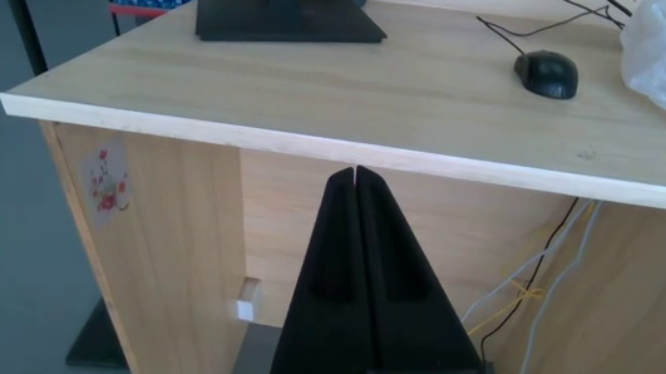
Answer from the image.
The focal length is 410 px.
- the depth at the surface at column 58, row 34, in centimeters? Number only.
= 225
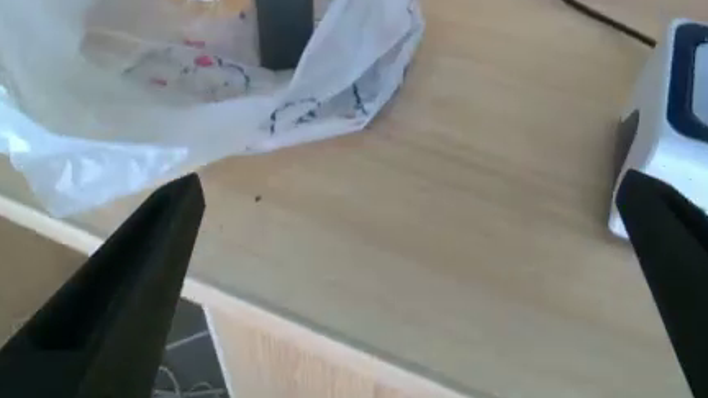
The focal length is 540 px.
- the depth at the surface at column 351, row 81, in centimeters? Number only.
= 27
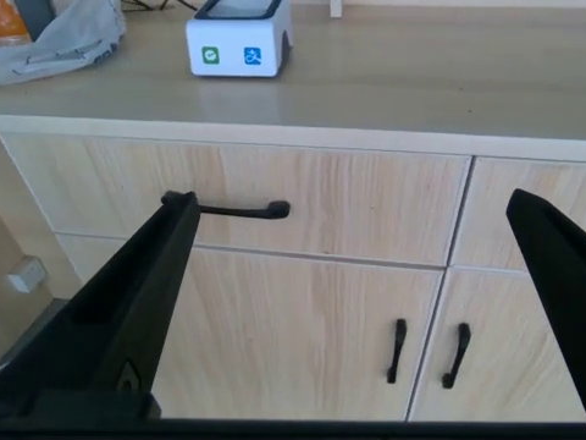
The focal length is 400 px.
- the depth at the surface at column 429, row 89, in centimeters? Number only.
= 34
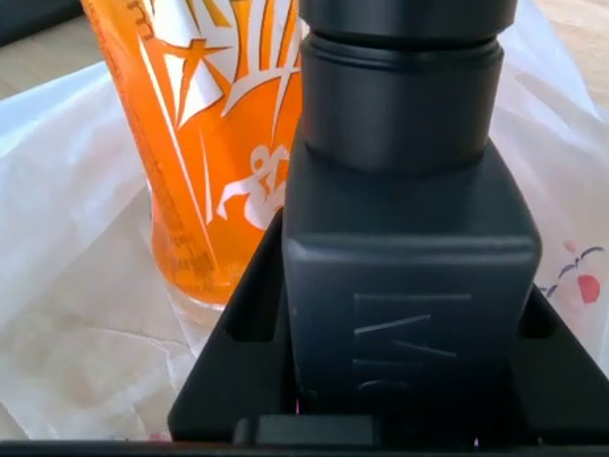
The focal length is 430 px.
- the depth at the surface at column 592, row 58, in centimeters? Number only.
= 26
